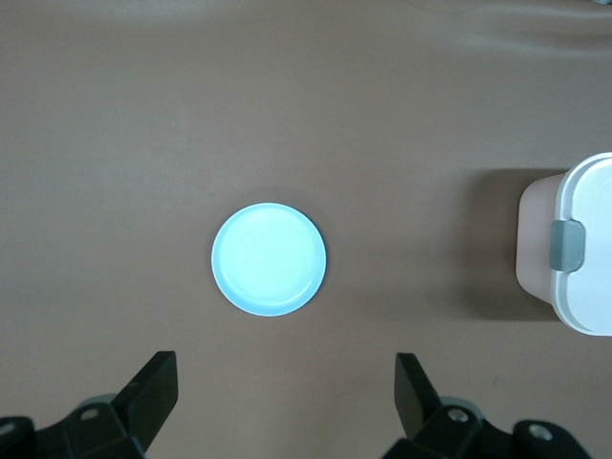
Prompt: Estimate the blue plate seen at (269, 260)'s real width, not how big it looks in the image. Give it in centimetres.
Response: Somewhere near 18.8 cm.

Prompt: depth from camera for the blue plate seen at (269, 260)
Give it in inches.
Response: 24.2 in.

